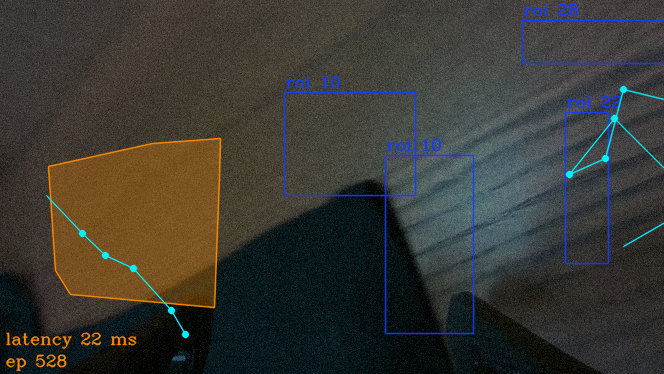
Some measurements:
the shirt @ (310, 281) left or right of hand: left
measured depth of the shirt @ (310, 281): 18.1 cm
